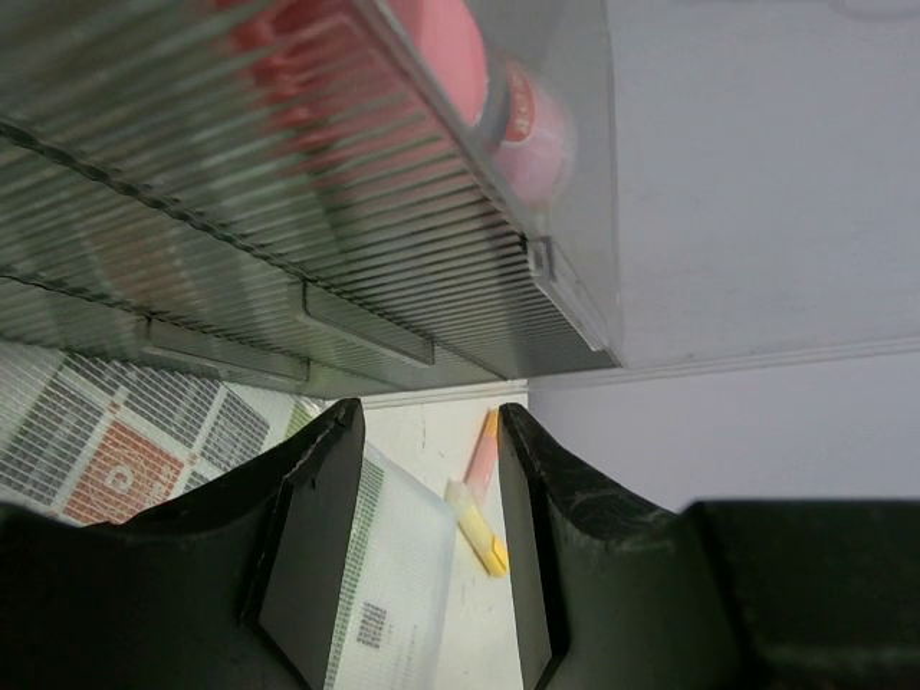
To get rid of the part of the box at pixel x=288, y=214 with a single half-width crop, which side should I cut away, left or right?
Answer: Left.
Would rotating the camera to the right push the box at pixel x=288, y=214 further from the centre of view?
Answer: Yes.
